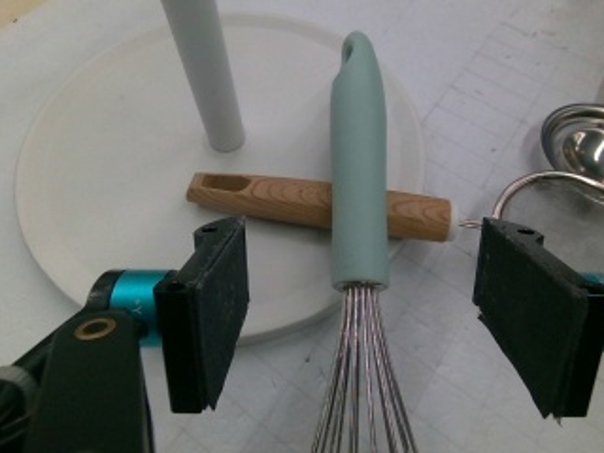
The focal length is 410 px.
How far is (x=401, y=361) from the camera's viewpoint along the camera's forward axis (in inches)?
6.90

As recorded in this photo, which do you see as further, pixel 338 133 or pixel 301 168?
pixel 301 168

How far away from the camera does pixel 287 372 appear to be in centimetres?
17.4

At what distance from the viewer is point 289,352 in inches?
7.02

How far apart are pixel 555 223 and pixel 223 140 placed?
0.18 meters

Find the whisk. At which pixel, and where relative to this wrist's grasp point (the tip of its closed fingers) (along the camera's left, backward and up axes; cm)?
(359, 189), offset (-0.7, -4.5, 2.2)

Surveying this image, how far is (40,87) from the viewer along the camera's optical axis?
25.2 cm

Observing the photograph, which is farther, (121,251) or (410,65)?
(410,65)

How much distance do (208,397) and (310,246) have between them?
0.12m

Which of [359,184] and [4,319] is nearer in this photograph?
[359,184]

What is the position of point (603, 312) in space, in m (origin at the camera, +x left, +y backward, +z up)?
(-0.052, -0.068, -0.015)

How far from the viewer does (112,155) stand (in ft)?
0.70

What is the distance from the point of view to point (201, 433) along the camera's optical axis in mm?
164

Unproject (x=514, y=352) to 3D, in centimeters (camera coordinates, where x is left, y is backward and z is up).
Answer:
(-4.7, -8.8, -2.8)

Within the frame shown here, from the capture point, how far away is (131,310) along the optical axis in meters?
0.08

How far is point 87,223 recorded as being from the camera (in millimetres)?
196

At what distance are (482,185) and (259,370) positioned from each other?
0.15 m

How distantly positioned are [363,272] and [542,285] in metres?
0.07
